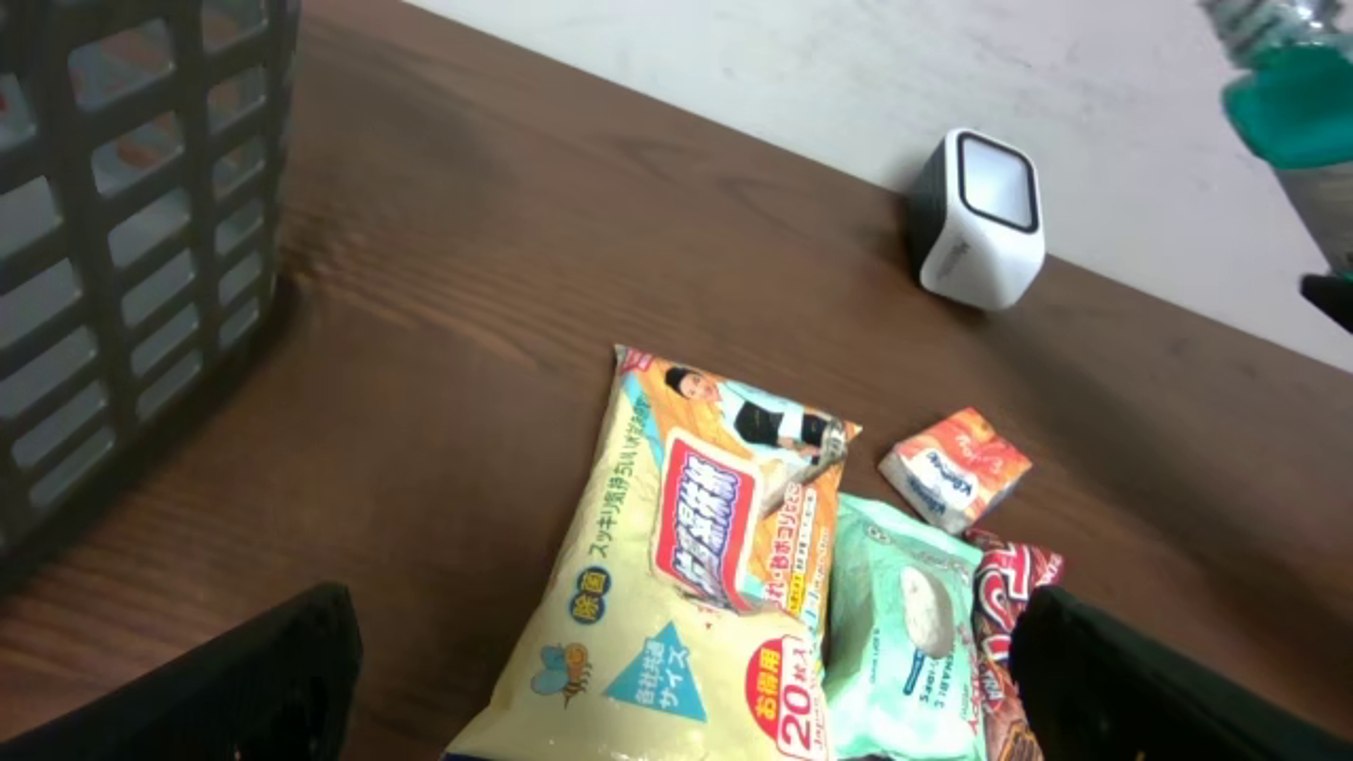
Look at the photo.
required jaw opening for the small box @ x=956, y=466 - 5.1 cm
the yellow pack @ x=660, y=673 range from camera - 21.3 cm
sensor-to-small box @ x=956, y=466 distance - 35.8 cm
